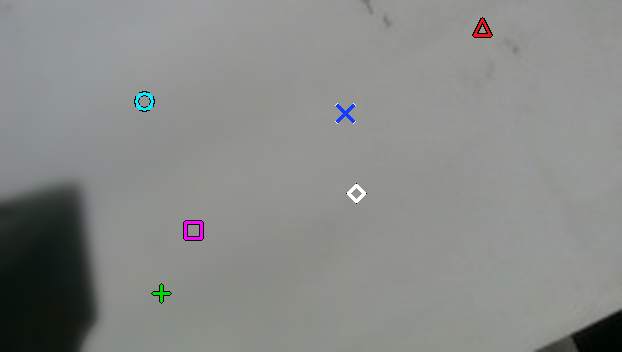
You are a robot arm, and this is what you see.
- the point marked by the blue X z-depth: 0.249 meters
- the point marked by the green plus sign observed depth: 0.256 meters
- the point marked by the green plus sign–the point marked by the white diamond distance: 0.090 meters
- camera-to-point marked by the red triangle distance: 0.247 meters
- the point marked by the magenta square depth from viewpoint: 0.253 meters
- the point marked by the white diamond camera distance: 0.254 meters
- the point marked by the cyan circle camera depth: 0.244 meters
